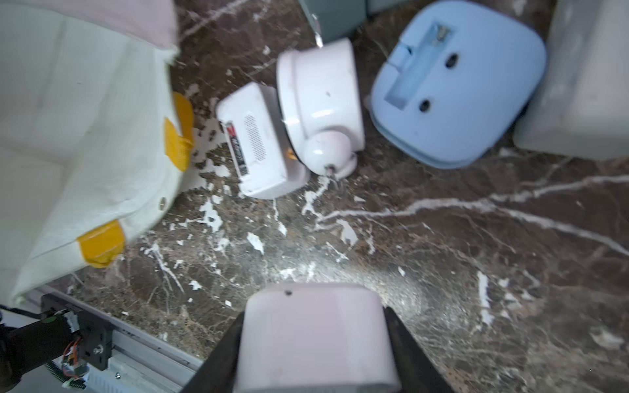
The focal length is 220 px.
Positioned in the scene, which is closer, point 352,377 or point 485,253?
point 352,377

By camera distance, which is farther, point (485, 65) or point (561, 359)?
point (561, 359)

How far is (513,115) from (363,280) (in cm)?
16.2

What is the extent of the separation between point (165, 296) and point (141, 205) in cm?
14.0

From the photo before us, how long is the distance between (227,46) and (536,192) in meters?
0.327

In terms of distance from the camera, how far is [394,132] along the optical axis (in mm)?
161

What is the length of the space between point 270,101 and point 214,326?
0.856 ft

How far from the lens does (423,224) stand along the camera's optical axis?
191mm

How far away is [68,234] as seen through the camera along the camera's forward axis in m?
0.230

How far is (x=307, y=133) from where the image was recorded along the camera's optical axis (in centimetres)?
15.1

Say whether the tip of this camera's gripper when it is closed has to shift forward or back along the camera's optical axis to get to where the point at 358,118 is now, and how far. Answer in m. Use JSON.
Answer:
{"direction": "forward", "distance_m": 0.050}

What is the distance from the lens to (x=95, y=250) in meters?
0.226

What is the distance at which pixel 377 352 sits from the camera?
70mm

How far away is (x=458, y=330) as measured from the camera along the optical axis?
0.603 feet

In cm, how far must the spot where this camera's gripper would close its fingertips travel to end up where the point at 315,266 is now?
13.4

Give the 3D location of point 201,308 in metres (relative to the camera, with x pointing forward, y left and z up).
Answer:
(0.286, 0.144, -0.135)

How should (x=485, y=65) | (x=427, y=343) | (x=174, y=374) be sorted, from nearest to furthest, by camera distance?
(x=485, y=65), (x=427, y=343), (x=174, y=374)

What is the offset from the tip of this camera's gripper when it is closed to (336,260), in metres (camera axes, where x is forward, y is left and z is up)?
(0.125, -0.023, -0.008)

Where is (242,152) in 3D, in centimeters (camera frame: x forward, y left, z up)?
(20.7, 6.5, 3.9)

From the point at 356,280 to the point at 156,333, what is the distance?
309 mm

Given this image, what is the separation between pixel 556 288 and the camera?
0.161m

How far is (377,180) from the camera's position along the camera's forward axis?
204 mm

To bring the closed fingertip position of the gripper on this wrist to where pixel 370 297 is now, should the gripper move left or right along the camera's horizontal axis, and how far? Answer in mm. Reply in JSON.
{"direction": "right", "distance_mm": 21}

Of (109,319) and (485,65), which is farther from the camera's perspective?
(109,319)

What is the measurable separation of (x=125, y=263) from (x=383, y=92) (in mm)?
419

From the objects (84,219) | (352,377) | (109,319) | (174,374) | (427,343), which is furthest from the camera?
(109,319)

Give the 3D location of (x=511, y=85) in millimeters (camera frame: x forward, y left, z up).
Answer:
(135, -123, 64)
